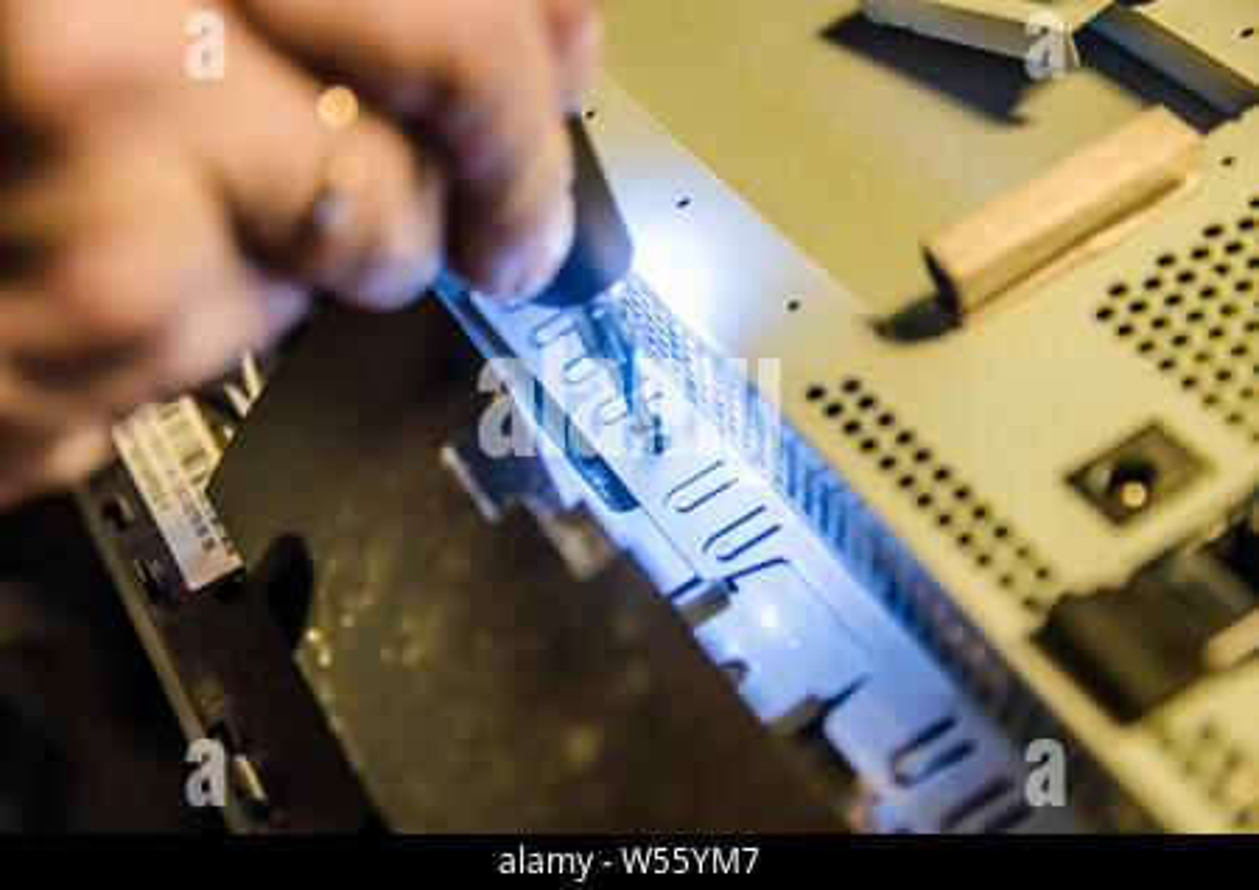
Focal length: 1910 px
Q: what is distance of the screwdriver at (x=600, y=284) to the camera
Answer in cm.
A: Somewhere near 37 centimetres.
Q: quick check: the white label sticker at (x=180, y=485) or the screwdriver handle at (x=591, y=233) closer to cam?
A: Pretty sure it's the screwdriver handle.
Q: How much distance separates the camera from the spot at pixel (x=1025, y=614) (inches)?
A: It's about 14 inches away.
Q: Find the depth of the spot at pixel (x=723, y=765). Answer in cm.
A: 36 centimetres from the camera.
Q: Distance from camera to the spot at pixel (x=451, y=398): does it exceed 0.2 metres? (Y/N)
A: Y.
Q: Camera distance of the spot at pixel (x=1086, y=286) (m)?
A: Somewhere near 0.38 metres.
